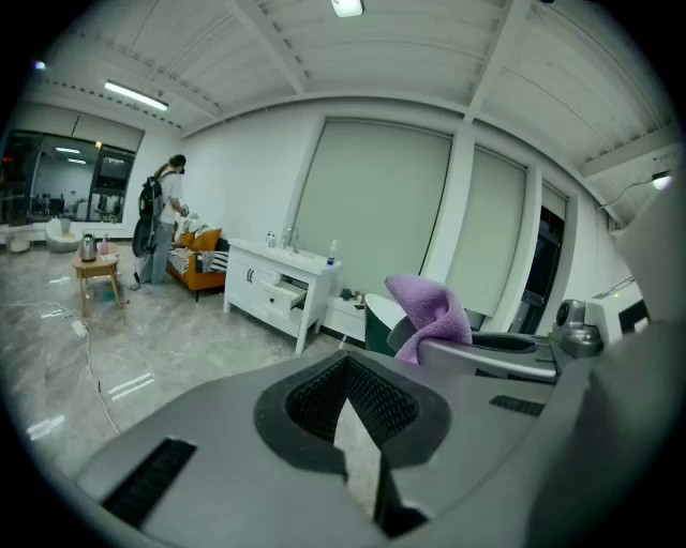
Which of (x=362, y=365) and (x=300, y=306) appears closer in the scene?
(x=362, y=365)

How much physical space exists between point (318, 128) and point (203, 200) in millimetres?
2163

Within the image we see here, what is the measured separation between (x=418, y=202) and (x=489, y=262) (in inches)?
39.93

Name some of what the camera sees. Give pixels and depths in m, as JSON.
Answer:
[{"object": "orange sofa", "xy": [200, 269], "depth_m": 1.361}]

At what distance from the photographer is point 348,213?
5.597 feet

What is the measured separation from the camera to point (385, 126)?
4.898 ft

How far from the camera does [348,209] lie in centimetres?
170.1

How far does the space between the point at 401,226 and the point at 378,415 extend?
1725 millimetres

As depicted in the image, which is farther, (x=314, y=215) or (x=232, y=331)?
(x=314, y=215)

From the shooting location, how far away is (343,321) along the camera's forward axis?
1.65m

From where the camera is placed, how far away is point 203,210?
6.756ft

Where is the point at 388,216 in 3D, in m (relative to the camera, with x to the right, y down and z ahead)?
(0.453, -0.583, 1.616)

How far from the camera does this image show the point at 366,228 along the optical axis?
1.68m

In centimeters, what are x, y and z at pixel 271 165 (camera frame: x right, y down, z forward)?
(-91.0, -132.8, 169.2)

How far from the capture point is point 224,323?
1304 millimetres

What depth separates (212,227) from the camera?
2013mm

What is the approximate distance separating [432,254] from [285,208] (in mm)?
1609

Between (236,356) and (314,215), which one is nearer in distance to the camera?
(236,356)
